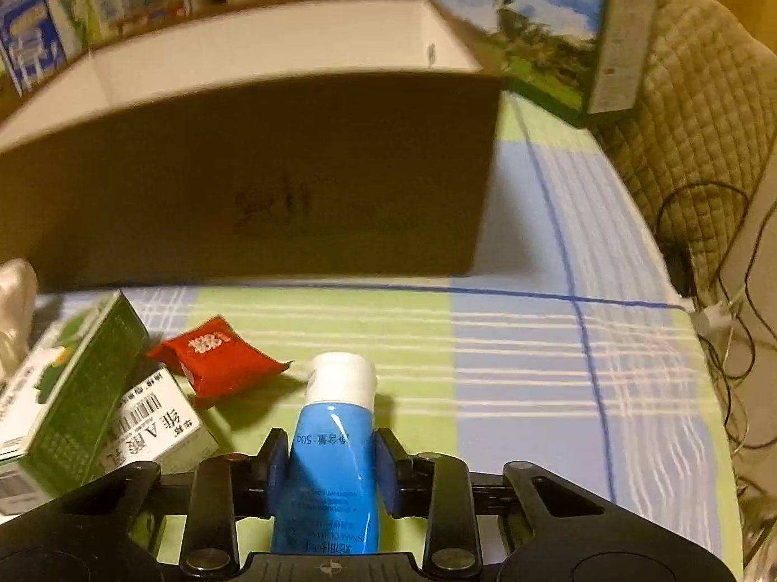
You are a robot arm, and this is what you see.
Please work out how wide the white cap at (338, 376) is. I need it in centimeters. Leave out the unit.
2.4
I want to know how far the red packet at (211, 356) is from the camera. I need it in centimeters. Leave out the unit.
18.1
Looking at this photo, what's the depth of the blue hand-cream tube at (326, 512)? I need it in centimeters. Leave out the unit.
11.4
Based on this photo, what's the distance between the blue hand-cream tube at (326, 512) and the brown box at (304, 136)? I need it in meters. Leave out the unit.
0.142
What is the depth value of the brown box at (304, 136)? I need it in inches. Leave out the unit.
6.3
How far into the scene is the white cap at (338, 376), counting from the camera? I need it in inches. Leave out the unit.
5.6
